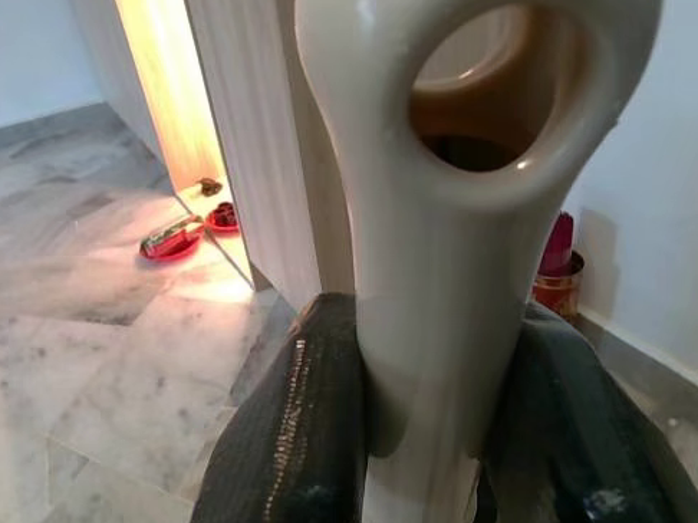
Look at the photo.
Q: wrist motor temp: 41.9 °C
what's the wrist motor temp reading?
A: The wrist motor is at 41.9 °C.
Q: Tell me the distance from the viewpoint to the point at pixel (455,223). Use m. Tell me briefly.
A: About 0.060 m from the camera.
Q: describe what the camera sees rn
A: A glossy off-white handle-like object with a hole near its top is held between dark gripper fingers, with a marble-look floor, a lit doorway with small red dishes, and a pale wall behind.
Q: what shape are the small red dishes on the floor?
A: round and shallow
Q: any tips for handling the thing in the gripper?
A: Keep a firm, even grip on it since the surface looks smooth and glossy and could slip.
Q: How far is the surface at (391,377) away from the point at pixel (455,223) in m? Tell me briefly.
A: They're about 0.025 m apart.
